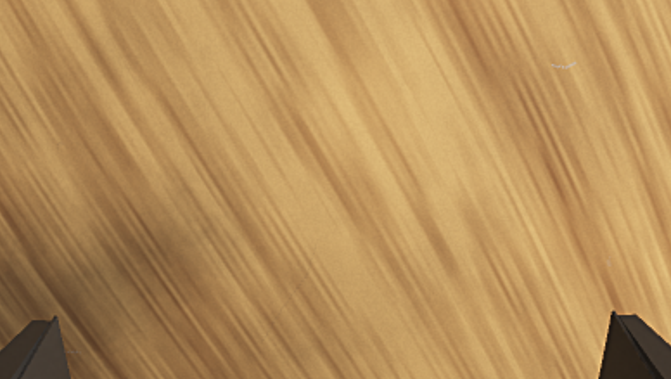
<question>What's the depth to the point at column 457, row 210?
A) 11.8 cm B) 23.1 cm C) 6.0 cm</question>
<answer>B</answer>
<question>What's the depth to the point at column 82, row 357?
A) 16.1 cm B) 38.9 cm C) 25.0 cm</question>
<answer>C</answer>
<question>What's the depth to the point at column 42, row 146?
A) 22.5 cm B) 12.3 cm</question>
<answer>A</answer>
